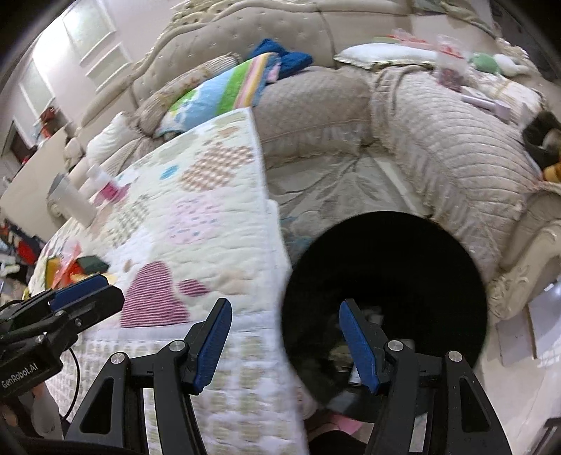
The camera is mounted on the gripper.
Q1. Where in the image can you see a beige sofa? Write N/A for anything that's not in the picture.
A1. <438, 147>

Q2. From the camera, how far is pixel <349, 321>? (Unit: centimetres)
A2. 9.6 centimetres.

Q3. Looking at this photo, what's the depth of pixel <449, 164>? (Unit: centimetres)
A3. 45.1 centimetres.

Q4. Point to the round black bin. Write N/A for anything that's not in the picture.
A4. <386, 273>

